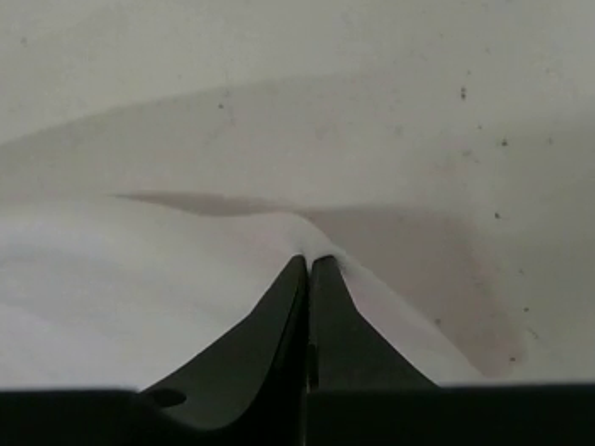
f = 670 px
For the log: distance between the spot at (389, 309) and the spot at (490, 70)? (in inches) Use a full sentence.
The 3D distance between the spot at (389, 309) and the spot at (490, 70) comes to 3.4 in.

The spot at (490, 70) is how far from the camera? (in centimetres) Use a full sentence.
The spot at (490, 70) lies at roughly 19.9 cm from the camera.

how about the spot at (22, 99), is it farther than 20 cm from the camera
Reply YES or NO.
YES.

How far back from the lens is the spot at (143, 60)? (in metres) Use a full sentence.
The spot at (143, 60) lies at roughly 0.286 m from the camera.

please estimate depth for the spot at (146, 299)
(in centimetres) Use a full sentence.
From the lens, the spot at (146, 299) is about 28.6 cm away.

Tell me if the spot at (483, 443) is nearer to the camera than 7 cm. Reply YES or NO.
YES.

